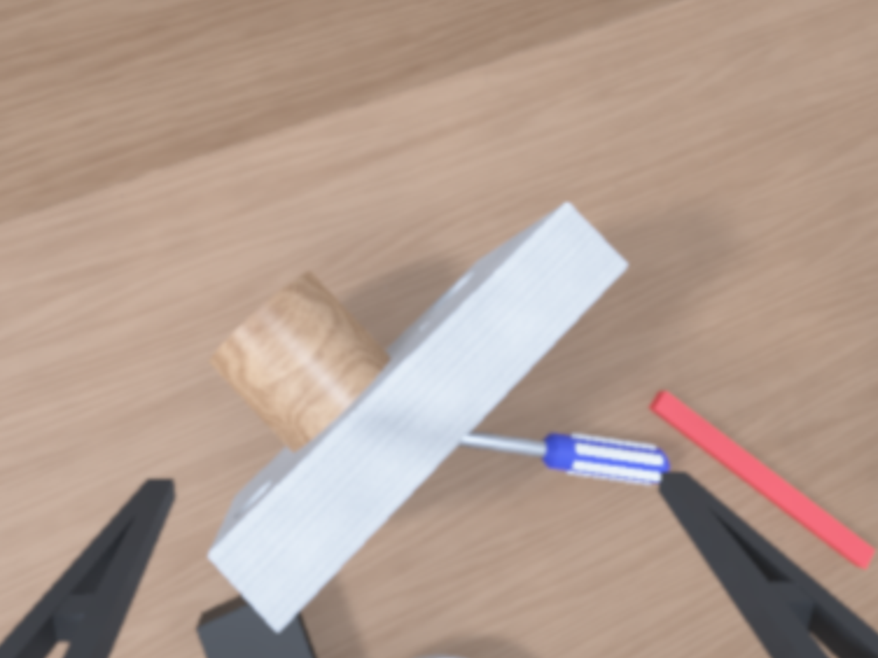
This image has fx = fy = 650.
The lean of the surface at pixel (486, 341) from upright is 90°.
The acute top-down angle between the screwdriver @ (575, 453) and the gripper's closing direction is 9°.
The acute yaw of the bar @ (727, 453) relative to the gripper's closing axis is 37°.
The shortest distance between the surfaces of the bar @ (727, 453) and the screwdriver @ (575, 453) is 12 millimeters.
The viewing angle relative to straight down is 14°.
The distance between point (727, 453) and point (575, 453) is 65 millimeters.
